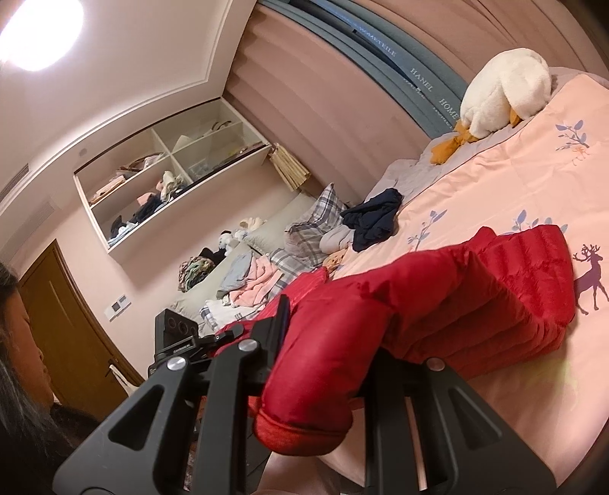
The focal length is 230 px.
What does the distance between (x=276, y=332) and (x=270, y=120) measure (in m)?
2.207

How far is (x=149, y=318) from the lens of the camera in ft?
4.626

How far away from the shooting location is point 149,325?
1.395 m

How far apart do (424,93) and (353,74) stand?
0.501 meters

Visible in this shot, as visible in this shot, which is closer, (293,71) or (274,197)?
(293,71)

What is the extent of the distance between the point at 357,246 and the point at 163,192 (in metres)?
1.443

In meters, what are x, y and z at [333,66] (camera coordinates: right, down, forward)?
(0.200, -1.239, 1.293)

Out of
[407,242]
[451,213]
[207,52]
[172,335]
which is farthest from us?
[207,52]

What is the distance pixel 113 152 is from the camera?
136.0 cm

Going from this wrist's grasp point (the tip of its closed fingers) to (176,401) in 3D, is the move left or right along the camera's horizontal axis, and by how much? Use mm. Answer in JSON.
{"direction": "left", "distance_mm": 39}

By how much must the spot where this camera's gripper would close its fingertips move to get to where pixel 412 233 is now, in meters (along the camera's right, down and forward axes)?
(0.377, -0.068, 0.637)

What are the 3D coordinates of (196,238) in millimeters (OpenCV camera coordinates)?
(-857, -34, 1724)

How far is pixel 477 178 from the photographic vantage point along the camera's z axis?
587 mm

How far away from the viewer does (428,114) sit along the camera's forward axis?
3.806 feet

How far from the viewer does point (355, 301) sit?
0.248 ft

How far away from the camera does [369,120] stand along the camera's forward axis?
1458 millimetres

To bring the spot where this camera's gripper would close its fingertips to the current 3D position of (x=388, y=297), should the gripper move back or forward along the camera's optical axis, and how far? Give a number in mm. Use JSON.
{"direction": "back", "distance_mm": 49}

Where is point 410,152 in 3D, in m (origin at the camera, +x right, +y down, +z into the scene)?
(0.737, -0.632, 1.429)

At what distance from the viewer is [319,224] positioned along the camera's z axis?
1.562 metres

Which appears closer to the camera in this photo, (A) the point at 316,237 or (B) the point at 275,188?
(A) the point at 316,237

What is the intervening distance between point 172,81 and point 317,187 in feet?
5.433

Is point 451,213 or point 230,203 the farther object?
point 230,203

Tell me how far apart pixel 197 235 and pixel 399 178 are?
1.547 m

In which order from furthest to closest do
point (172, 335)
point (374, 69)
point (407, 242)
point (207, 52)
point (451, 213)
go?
1. point (207, 52)
2. point (374, 69)
3. point (407, 242)
4. point (451, 213)
5. point (172, 335)

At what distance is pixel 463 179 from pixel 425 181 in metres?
0.281

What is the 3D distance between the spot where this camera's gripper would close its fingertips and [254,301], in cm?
109.6

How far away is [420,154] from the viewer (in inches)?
54.93
